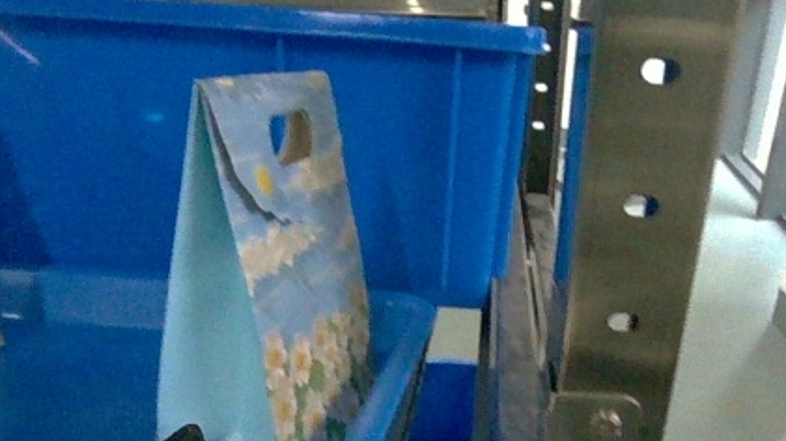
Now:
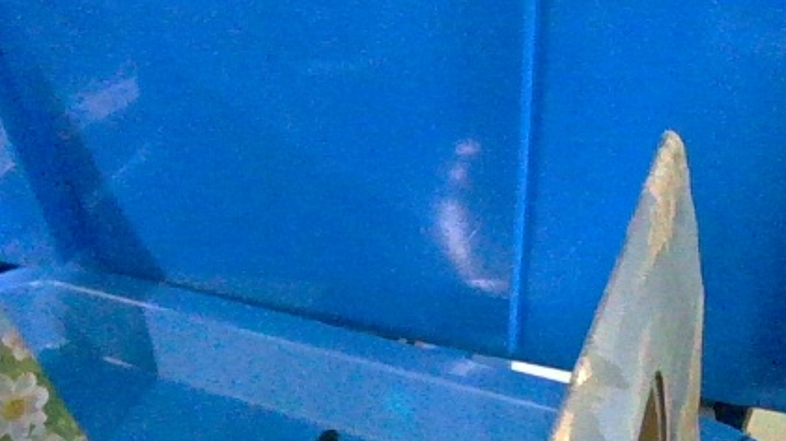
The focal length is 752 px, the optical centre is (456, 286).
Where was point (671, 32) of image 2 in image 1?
[342, 90]
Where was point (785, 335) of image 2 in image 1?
[420, 250]
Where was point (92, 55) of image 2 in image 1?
[33, 111]
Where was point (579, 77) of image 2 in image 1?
hidden
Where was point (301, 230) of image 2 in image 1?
[152, 215]
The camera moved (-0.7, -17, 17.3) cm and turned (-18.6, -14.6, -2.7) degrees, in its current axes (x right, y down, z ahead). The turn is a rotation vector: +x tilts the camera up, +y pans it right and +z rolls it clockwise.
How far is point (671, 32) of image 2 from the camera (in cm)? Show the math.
In image 1: (342, 90)
Lens distortion: small
Corrected for the turn = (342, 90) rotated by (18.6, 14.6, 2.7) degrees = (551, -207)
Disparity in y = -207 − 32 = -239 px
Pixels from centre = -207 − 286 = -493 px
Depth = (focal length × move down − pixels from centre × move ahead) ÷ disparity = (752 × (-17) − (-493) × 17.3) ÷ (-239) = (-12784 − (-8528.9)) ÷ (-239) = -4255.1 ÷ (-239) = 17.8 cm
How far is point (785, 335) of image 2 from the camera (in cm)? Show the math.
In image 1: (420, 250)
Lens distortion: small
Corrected for the turn = (420, 250) rotated by (18.6, 14.6, 2.7) degrees = (628, -10)
Disparity in y = -10 − 335 = -345 px
Pixels from centre = -10 − 286 = -296 px
Depth = (focal length × move down − pixels from centre × move ahead) ÷ disparity = (752 × (-17) − (-296) × 17.3) ÷ (-345) = (-12784 − (-5120.8)) ÷ (-345) = -7663.2 ÷ (-345) = 22.2 cm
